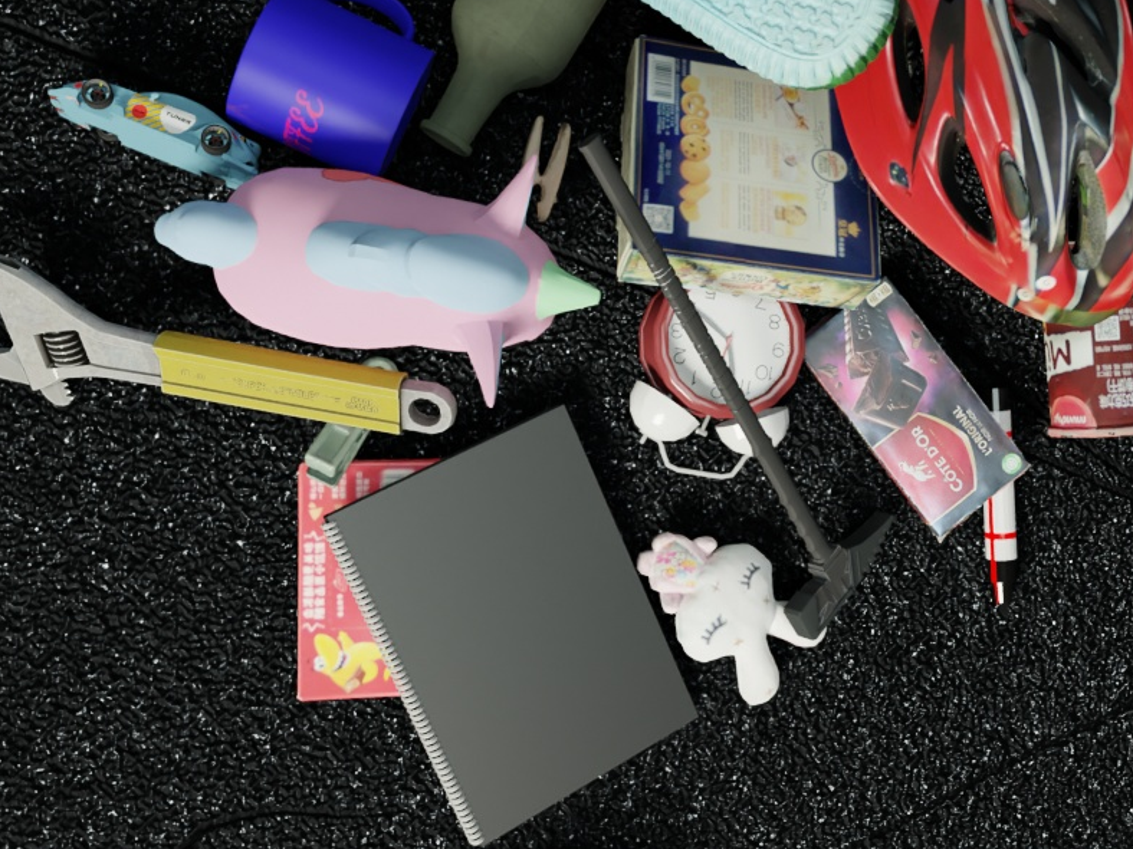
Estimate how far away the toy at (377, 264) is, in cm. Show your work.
Endpoints: (154, 225), (600, 297)
Physical size ≈ 23.0 cm
Apparent size = √((600 − 154)² + (297 − 225)²) = 452 px
Focal length ≈ 1320 px
Distance = focal length × physical size ÷ apparent size = 1320 × 23.0 ÷ 452 = 67.2 cm
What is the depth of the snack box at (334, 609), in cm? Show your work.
Endpoints: (366, 460), (363, 699)
Physical size ≈ 13.5 cm
Apparent size = √((366 − 363)² + (699 − 460)²) = 239 px
Distance = focal length × physical size ÷ apparent size = 1320 × 13.5 ÷ 239 = 74.6 cm
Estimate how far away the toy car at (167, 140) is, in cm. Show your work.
Endpoints: (48, 89), (258, 171)
Physical size ≈ 12.0 cm
Apparent size = √((258 − 48)² + (171 − 89)²) = 225 px
Distance = focal length × physical size ÷ apparent size = 1320 × 12.0 ÷ 225 = 70.4 cm
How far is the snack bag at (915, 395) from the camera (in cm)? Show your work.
Endpoints: (838, 312), (984, 502)
Physical size ≈ 14.8 cm
Apparent size = √((984 − 838)² + (502 − 312)²) = 240 px
Distance = focal length × physical size ÷ apparent size = 1320 × 14.8 ÷ 240 = 81.4 cm
